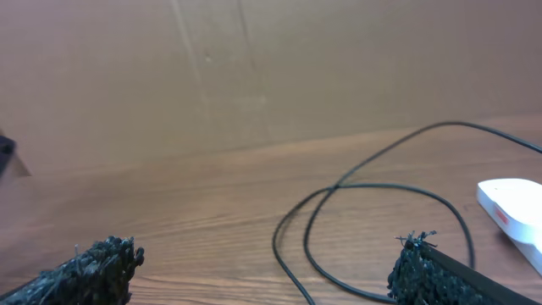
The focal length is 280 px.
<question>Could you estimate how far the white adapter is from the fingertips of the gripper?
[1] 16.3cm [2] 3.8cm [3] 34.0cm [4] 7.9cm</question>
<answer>[3]</answer>
